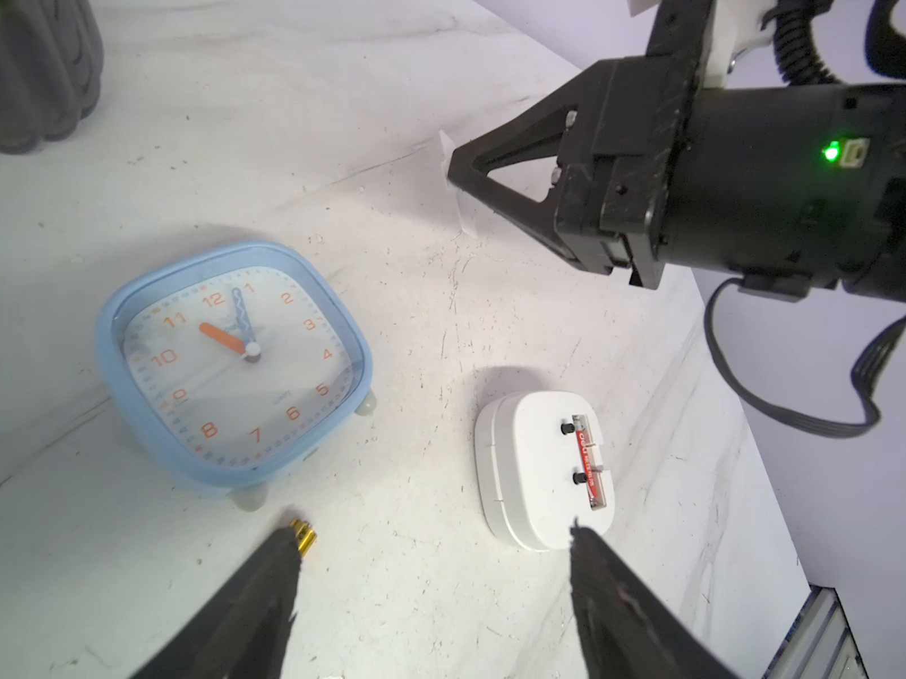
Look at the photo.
Lining up the fingers on the pale blue square plastic clock means moving them 0.08 metres to the left and 0.00 metres up.
Horizontally, the white rounded-square plastic alarm is offset from the gripper to the right.
Moving straight along its axis, the tool tip reaches the level of the white rounded-square plastic alarm after 0.11 metres.
Along where the gripper points, the separation between its tips and the pale blue square plastic clock is 0.07 metres.
